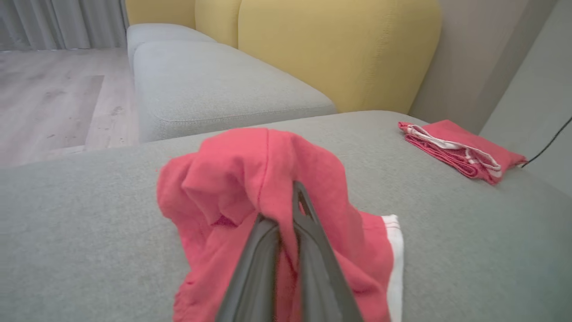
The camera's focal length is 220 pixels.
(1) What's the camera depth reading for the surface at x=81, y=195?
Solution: Approximately 8 inches
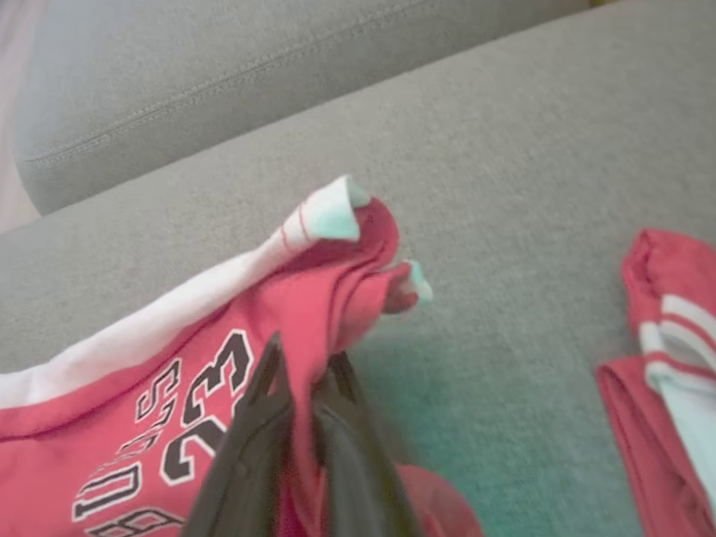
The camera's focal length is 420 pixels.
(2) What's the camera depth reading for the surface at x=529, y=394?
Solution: Approximately 6 inches
